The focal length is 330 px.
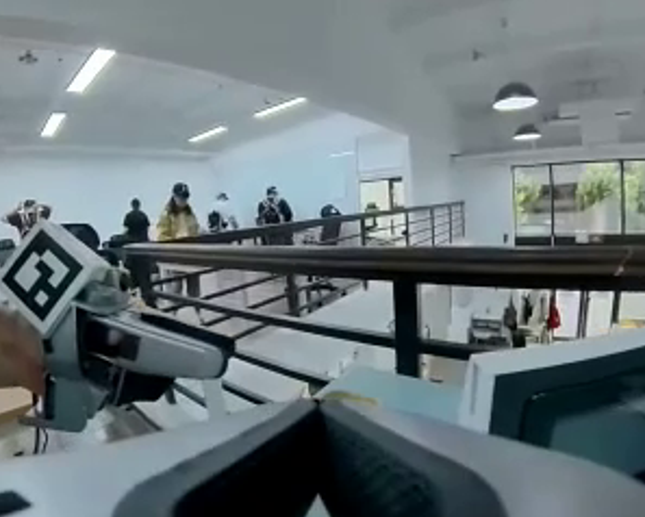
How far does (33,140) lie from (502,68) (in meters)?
7.217

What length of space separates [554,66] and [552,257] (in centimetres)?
539.1

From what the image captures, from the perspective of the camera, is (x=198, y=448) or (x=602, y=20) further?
(x=602, y=20)

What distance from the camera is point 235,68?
216.0 centimetres

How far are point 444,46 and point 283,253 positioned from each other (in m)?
4.365

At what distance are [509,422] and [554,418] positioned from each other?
0.044 metres

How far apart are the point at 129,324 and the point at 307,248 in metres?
0.701

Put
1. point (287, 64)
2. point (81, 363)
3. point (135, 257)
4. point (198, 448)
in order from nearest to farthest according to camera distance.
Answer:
point (198, 448) → point (81, 363) → point (135, 257) → point (287, 64)

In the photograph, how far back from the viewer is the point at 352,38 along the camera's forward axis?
3.063m

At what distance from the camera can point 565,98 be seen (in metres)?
4.533

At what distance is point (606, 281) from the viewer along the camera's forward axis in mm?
489

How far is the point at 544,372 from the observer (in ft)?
0.666

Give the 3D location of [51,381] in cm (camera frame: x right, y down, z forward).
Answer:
(-21.5, 10.0, 21.2)

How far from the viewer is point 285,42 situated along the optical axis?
2437 mm

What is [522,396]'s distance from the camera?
0.207 metres

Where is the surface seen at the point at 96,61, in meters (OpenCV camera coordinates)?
(-2.257, -1.916, 2.566)

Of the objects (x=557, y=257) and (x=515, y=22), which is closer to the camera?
(x=557, y=257)

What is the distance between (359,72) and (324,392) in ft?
11.548

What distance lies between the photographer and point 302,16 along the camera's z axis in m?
2.510

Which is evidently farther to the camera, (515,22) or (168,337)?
(515,22)

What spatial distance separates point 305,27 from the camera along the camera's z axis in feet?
8.366

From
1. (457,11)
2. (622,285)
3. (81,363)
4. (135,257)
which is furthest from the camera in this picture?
(457,11)

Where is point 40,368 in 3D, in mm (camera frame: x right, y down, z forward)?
(-228, 92, 214)
